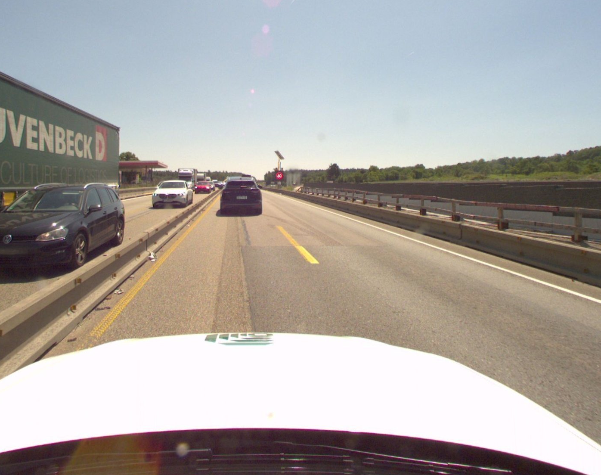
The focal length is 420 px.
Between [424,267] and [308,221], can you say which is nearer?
[424,267]

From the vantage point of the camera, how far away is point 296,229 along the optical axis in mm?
12752

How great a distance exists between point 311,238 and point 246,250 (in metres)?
2.62

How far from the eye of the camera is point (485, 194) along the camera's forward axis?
64994 mm

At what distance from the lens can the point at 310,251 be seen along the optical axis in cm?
899

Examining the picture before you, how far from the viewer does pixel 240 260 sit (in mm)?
7777

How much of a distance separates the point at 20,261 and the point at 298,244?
5.71 meters

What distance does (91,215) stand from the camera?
753 cm

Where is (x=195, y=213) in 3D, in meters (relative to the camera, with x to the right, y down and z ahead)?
(-4.44, -0.98, 17.15)

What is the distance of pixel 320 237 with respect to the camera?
11.1m

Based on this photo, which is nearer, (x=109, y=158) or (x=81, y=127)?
(x=81, y=127)

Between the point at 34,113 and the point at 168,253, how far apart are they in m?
5.79

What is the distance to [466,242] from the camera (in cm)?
1070

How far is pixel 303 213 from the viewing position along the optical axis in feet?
61.3

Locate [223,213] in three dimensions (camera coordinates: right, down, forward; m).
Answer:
(-3.30, -0.97, 17.28)

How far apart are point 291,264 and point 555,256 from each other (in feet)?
14.7

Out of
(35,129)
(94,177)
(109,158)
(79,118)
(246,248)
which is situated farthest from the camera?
(109,158)

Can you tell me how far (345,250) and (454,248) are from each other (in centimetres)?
274

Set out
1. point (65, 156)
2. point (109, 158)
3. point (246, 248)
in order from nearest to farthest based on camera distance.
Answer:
point (246, 248) < point (65, 156) < point (109, 158)

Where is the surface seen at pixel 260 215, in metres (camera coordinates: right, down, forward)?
(-1.74, -0.91, 17.32)

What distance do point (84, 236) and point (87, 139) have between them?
871 cm

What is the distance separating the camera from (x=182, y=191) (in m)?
22.3
